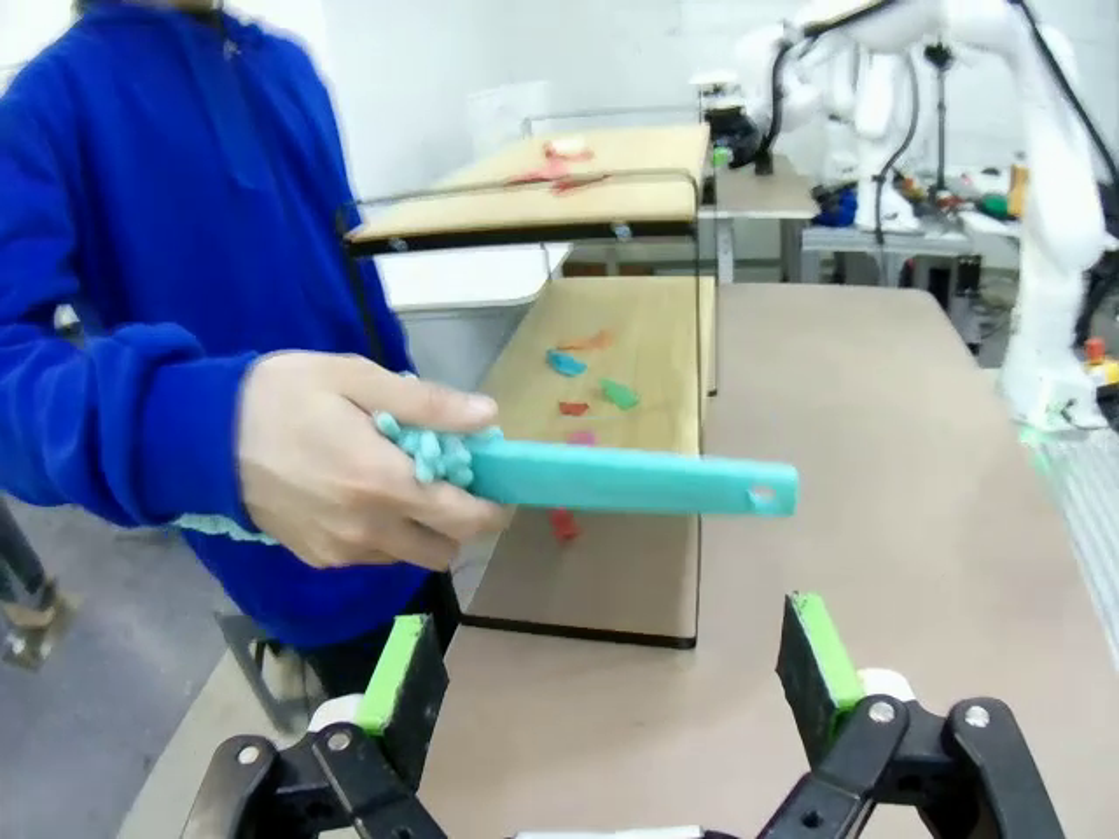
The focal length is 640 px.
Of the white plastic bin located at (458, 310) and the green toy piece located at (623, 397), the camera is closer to the green toy piece.
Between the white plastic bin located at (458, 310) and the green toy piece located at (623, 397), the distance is 793 millimeters.
